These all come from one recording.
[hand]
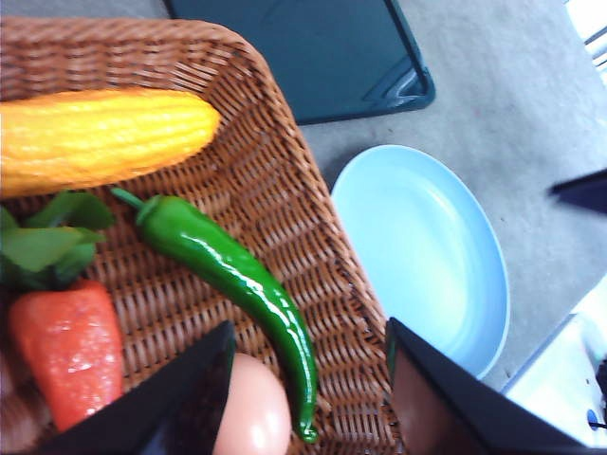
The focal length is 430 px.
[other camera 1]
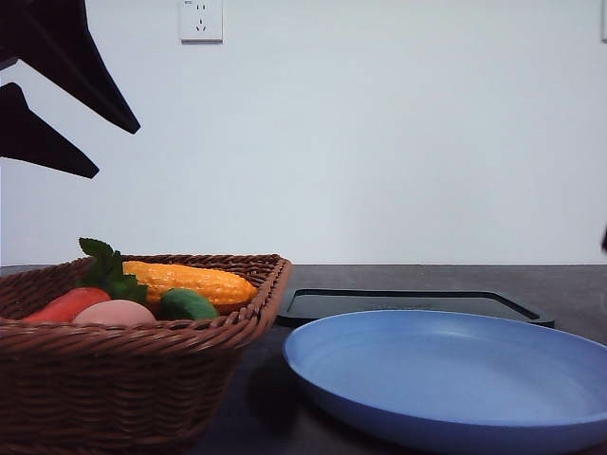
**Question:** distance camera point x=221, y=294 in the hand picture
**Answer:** 10.3 inches

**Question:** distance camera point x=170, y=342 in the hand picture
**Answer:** 9.4 inches

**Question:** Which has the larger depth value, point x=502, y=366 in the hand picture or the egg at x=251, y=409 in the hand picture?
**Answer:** point x=502, y=366 in the hand picture

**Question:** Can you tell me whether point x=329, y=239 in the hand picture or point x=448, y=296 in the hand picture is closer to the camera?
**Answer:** point x=329, y=239 in the hand picture

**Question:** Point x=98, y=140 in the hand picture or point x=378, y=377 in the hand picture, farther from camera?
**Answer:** point x=378, y=377 in the hand picture

